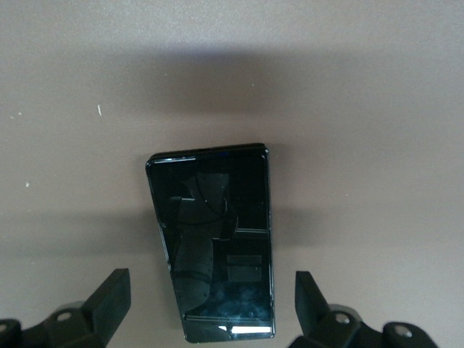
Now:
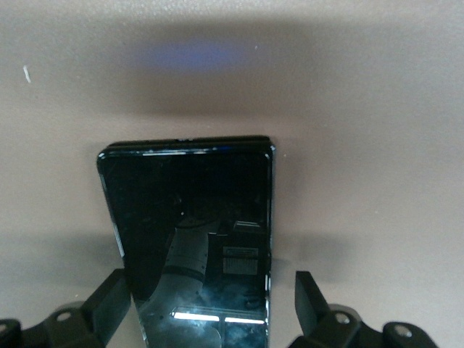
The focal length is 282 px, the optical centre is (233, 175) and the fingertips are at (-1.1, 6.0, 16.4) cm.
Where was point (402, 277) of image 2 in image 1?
[369, 243]
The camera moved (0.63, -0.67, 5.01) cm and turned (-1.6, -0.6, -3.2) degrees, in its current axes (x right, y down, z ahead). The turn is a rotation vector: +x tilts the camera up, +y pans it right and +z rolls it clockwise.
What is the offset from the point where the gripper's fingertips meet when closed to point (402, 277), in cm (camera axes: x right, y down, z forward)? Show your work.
Match in image 1: (369, 243)
Lens distortion: small
With the camera's turn undone = (369, 243) rotated by (1.6, 0.6, 3.2) degrees = (368, 243)
Shift in x = 368 - 402 = -34 px
Pixels from centre = 368 - 233 = 135 px
Depth = (focal length * move right - pixels from centre * move ahead) / shift = (282 * 0.63 - 135 * 5.01) / (-34) = (177.66 - 676.35) / (-34) = -498.69 / (-34) = 14.7 cm
Right of the camera ~ 9.0 cm
Down from the camera ~ 5.4 cm
From the fingertips = (right, down, depth) - fingertips = (9.0, 5.4, 14.7) - (-1.1, 6.0, 16.4) = (10.1, -0.6, -1.7) cm
Between the fingers? no
